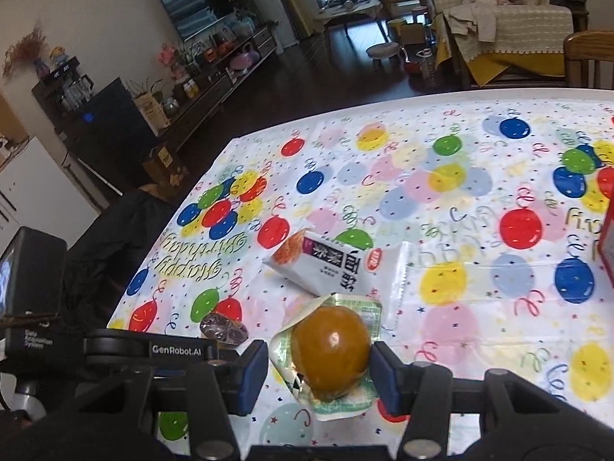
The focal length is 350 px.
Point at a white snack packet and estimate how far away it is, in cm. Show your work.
Location: (321, 265)
Opposite edges: (271, 256), (404, 287)
Span in the image = √((404 - 271)² + (287 - 256)²) = 137 px
Actual span ≈ 12.0 cm
Distance = focal length · actual span / span in the image = 350 · 12.0 / 137 = 30.7 cm
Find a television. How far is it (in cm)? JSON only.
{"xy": [194, 0], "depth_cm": 273.2}
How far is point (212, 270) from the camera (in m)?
0.392
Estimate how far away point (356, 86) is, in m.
2.364
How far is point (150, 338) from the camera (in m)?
0.182
